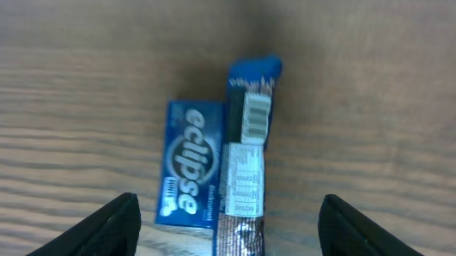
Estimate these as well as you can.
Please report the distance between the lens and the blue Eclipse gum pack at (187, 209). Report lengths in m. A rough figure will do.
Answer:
0.16 metres
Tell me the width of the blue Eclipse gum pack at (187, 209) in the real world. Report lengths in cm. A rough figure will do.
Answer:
3 centimetres
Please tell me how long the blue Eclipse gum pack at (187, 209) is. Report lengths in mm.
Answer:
75 millimetres
